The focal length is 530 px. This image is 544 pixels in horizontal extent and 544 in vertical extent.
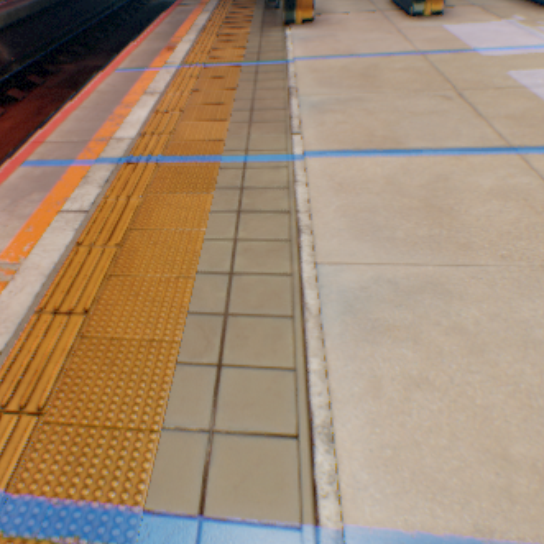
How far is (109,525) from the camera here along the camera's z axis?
178 cm

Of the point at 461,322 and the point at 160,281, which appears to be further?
the point at 160,281

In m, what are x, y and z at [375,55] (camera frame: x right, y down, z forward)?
(1.25, -2.74, 6.65)

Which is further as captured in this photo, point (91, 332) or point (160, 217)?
point (160, 217)

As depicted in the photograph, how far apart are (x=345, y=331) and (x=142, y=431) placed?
102cm

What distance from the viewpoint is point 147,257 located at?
3045 millimetres

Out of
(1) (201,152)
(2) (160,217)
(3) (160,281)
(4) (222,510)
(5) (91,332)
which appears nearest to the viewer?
(4) (222,510)

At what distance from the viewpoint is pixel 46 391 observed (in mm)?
2188

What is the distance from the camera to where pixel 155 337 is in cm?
250

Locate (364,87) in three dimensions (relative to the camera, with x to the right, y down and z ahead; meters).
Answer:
(0.92, -1.94, 5.55)

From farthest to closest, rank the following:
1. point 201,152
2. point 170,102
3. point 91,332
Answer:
1. point 170,102
2. point 201,152
3. point 91,332

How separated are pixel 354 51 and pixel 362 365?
5555 millimetres

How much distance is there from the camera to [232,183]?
384 cm

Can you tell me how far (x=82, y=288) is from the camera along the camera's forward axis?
9.08ft

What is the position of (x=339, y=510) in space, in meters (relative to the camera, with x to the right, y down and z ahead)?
(0.20, 0.77, 1.89)

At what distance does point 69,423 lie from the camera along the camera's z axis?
2089mm

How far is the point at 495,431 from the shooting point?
215cm

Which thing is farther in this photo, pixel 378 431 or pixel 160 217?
pixel 160 217

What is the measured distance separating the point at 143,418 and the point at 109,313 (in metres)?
0.71

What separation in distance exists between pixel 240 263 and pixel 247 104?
2.85m

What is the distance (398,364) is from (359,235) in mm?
1015

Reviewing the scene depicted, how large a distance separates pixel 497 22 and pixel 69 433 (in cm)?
827

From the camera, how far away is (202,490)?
6.26ft
